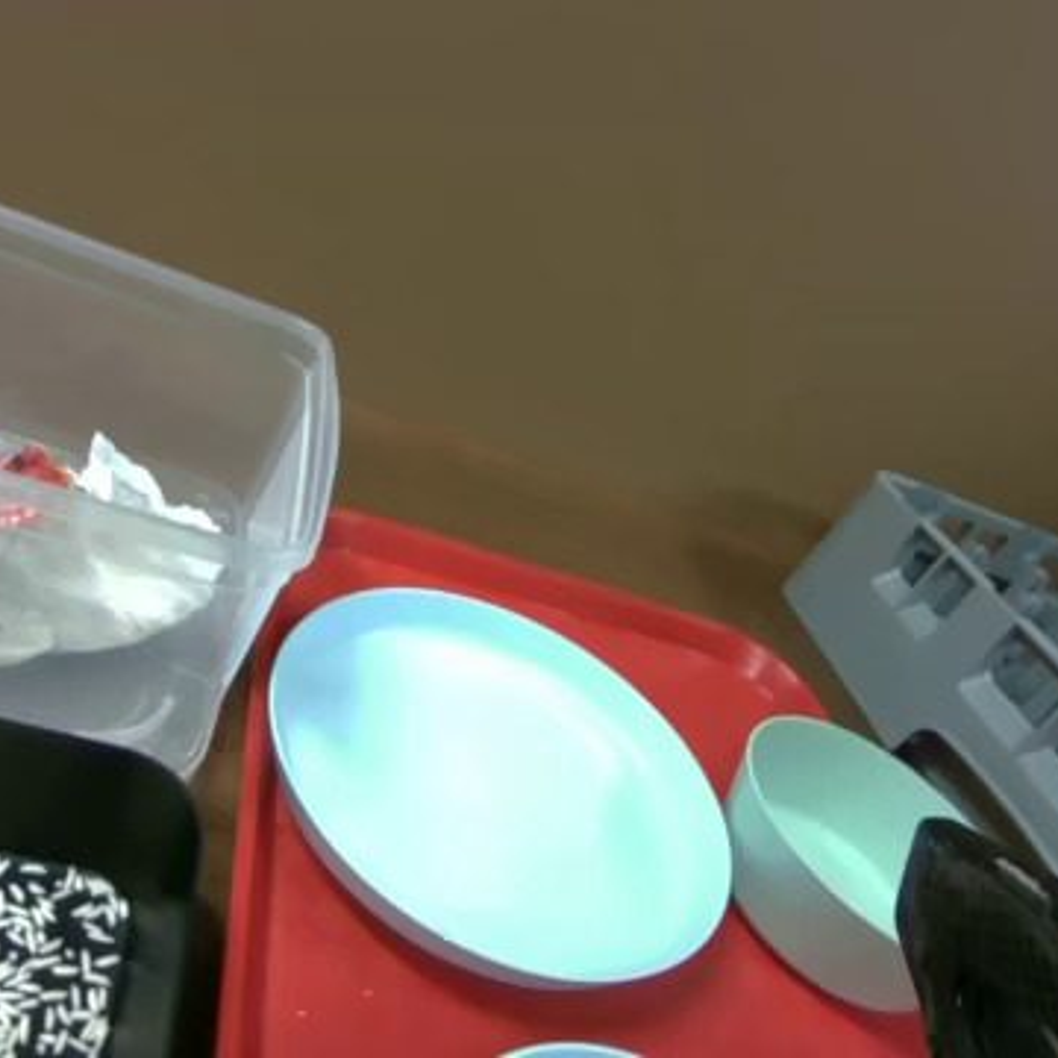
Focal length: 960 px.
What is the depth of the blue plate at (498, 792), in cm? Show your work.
True span ≈ 18.0 cm
Opposite edges: (282, 651), (710, 937)
Span in pixels = √((710 - 282)² + (937 - 651)²) = 515 px
Distance from the camera = focal length × true span / span in pixels = 960 × 18.0 / 515 = 33.6 cm
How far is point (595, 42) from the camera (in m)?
0.526
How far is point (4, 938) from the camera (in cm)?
24.4
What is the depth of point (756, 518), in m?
0.706
